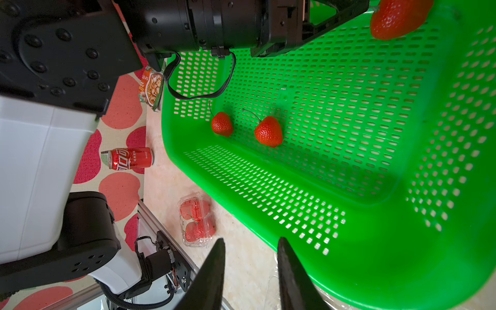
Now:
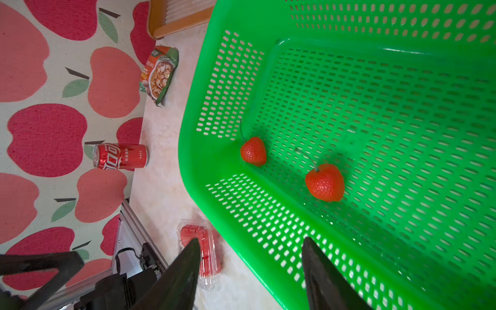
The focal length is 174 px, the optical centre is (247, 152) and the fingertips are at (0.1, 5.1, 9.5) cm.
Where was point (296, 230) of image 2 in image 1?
[259, 177]
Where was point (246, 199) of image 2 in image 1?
[222, 163]
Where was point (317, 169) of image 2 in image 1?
[261, 123]
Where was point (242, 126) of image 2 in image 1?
[214, 108]
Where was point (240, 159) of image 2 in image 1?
[213, 134]
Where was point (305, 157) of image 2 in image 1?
[258, 119]
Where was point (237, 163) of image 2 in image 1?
[212, 137]
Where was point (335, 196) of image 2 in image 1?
[277, 140]
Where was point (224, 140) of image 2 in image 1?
[200, 121]
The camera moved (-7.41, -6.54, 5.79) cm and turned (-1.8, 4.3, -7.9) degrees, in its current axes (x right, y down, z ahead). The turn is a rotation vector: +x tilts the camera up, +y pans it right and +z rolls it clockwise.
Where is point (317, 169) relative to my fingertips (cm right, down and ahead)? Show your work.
Match in image 1: (261, 123)
Lens distortion: small
Without the rotation = (261, 123) rotated by (1.8, -4.3, 7.9) degrees = (252, 119)
Shift in x = 252 - 317 = -65 px
Pixels from centre = 252 - 247 = 5 px
Depth = (focal length × move right - pixels from centre × move ahead) / shift = (174 × (-7.41) - 5 × 5.79) / (-65) = (-1289.34 - 28.95) / (-65) = -1318.29 / (-65) = 20.3 cm
Right of the camera ≈ 8.2 cm
Down from the camera ≈ 1.8 cm
From the fingertips = (right, down, depth) - fingertips = (8.2, 1.8, 20.3) - (0.1, 5.1, 9.5) = (8.1, -3.3, 10.8) cm
Is that point where the fingertips would close? no
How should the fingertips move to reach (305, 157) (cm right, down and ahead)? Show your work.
Match in image 1: (258, 119)
Lens distortion: small
Without the rotation = (258, 119) rotated by (1.8, -4.3, 7.9) degrees = (250, 114)
Shift in x = 250 - 305 = -55 px
Pixels from centre = 250 - 247 = 3 px
Depth = (focal length × move right - pixels from centre × move ahead) / shift = (174 × (-7.41) - 3 × 5.79) / (-55) = (-1289.34 - 17.37) / (-55) = -1306.71 / (-55) = 23.8 cm
Right of the camera = (x - centre x) × depth / focal length = (305 - 247) × 23.8 / 174 = 7.9 cm
Down from the camera = (y - centre y) × depth / focal length = (157 - 152) × 23.8 / 174 = 0.7 cm
From the fingertips = (right, down, depth) - fingertips = (7.9, 0.7, 23.8) - (0.1, 5.1, 9.5) = (7.8, -4.4, 14.3) cm
Is that point where the fingertips would close? no
